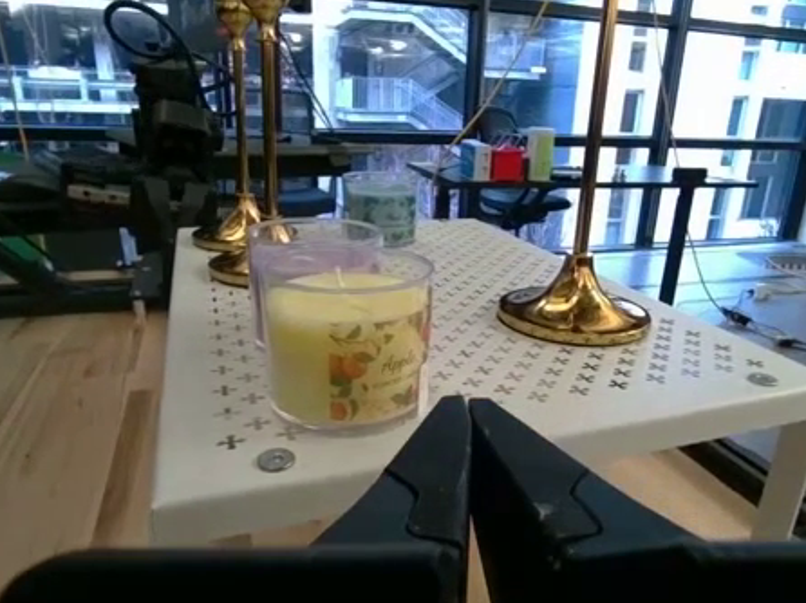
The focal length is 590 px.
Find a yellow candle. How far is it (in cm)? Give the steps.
Position in the image: (346, 327)
Endpoints: (268, 350), (425, 350)
Apparent size = 425 − 268 = 157 px
Actual size ≈ 4.5 cm
Distance from the camera = focal length × actual size / apparent size = 590 × 4.5 / 157 = 16.9 cm
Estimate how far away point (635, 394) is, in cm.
19.6
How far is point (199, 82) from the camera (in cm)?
54.9
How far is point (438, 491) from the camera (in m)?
0.07
